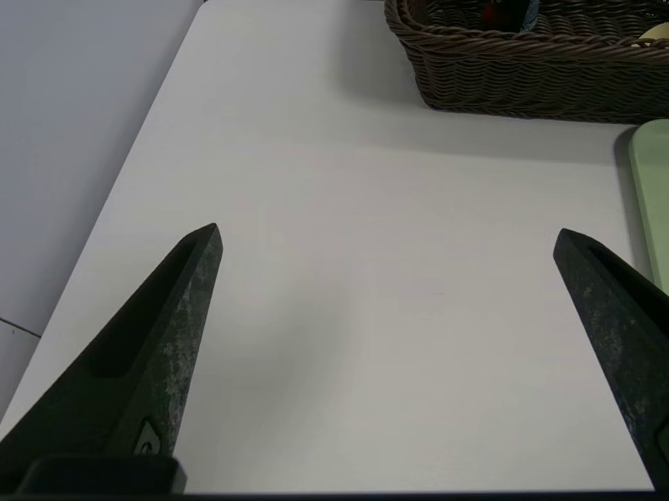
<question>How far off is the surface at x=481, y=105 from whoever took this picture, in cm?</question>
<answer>38.3 centimetres</answer>
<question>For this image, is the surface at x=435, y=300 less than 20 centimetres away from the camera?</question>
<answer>No</answer>
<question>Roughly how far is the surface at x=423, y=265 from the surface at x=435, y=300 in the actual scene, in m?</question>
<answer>0.028 metres</answer>
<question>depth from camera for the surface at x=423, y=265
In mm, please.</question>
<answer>328 millimetres</answer>
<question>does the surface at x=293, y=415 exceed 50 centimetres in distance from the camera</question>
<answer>No</answer>
